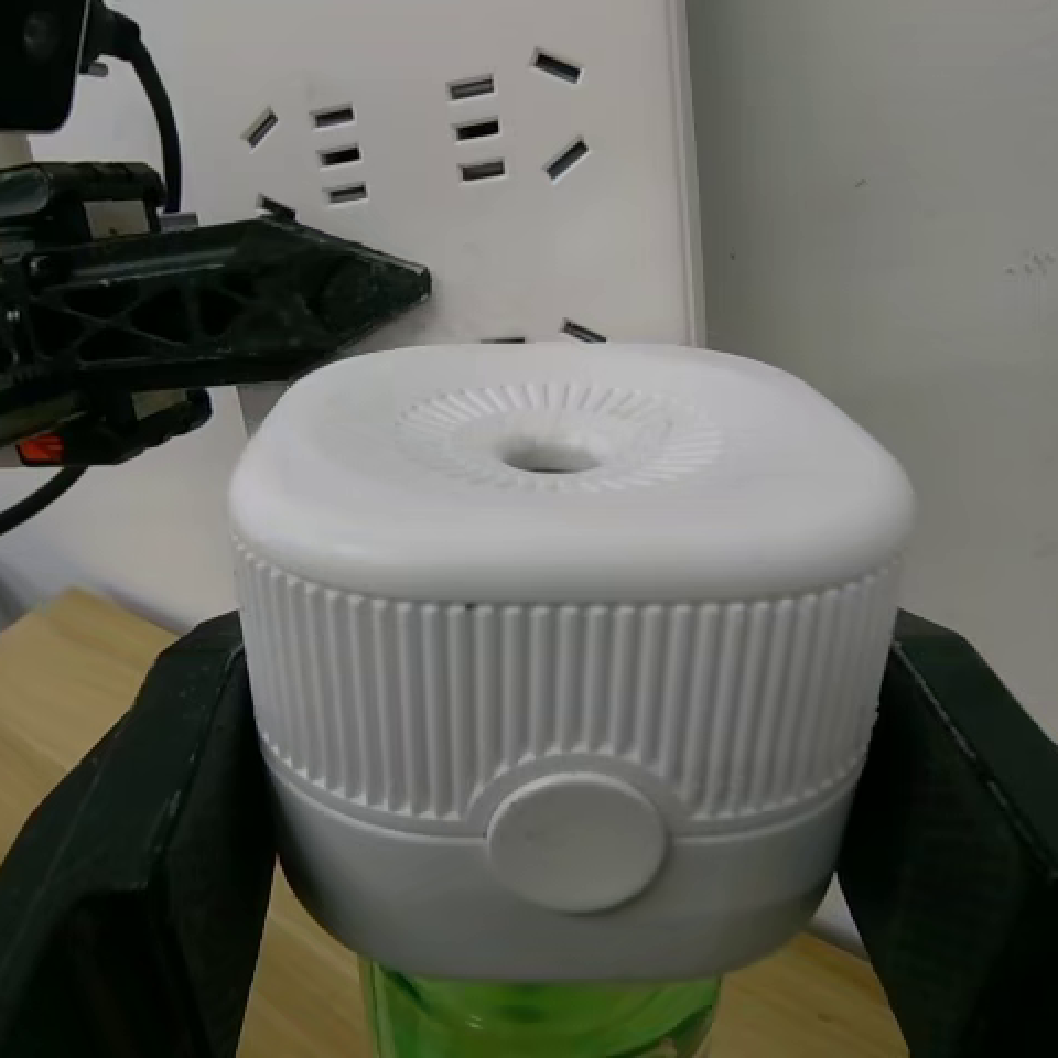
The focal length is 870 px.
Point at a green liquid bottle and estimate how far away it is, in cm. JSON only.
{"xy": [534, 1019], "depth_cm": 8.0}
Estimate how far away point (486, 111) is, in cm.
15.4
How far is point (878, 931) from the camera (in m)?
0.076
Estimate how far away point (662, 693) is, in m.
0.061
